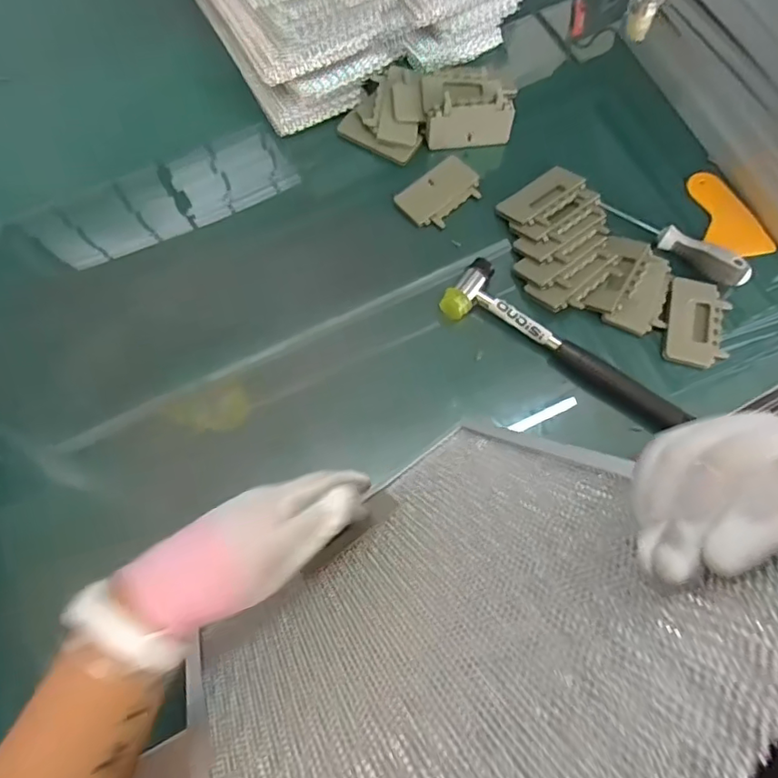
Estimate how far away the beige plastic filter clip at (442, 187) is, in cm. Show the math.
Edges: (410, 219), (475, 171)
True size ≈ 8.2 cm
Size in pixels = √((475 - 410)² + (219 - 171)²) = 81 px
Focal length ≈ 570 px
Distance = focal length × true size / size in pixels = 570 × 8.2 / 81 = 57.7 cm
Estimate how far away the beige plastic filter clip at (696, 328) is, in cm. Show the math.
Edges: (695, 280), (695, 367)
True size ≈ 8.1 cm
Size in pixels = 367 - 280 = 87 px
Distance = focal length × true size / size in pixels = 570 × 8.1 / 87 = 53.1 cm
